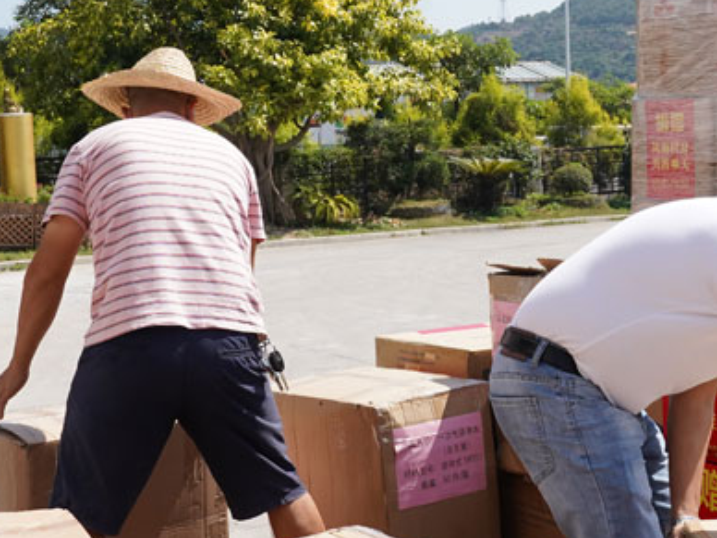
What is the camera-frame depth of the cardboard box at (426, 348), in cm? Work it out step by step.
Edges: (374, 342), (492, 352)
Real size parallel to the image plane ≈ 40.5 cm
Apparent size = √((492 − 374)² + (352 − 342)²) = 118 px
Focal length ≈ 1280 px
Depth = focal length × real size ÷ apparent size = 1280 × 40.5 ÷ 118 = 439.3 cm
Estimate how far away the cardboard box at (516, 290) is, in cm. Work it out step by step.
Edges: (560, 258), (493, 347)
Real size parallel to the image plane ≈ 36.3 cm
Apparent size = √((560 − 493)² + (347 − 258)²) = 111 px
Depth = focal length × real size ÷ apparent size = 1280 × 36.3 ÷ 111 = 418.6 cm
